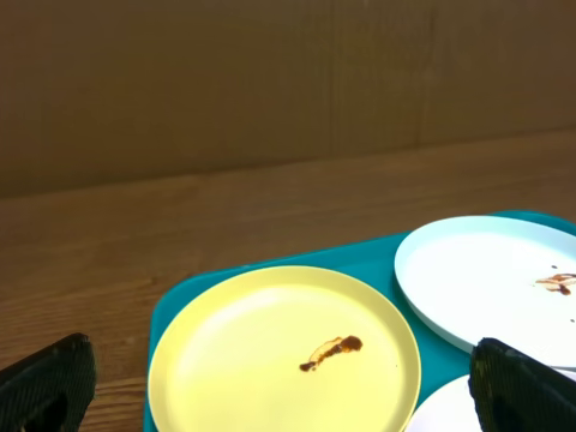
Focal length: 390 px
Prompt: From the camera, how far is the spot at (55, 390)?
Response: 8 cm

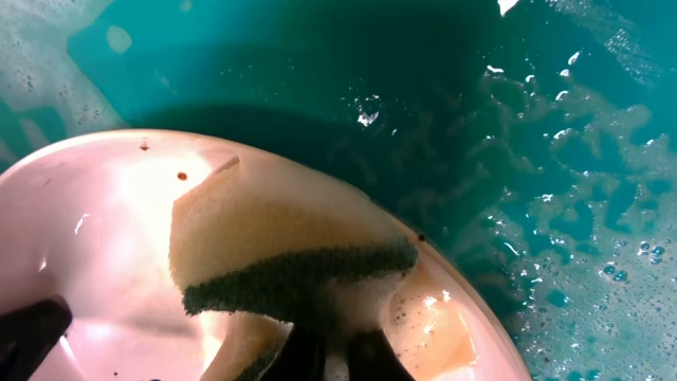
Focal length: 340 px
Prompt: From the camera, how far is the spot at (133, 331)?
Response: 13 cm

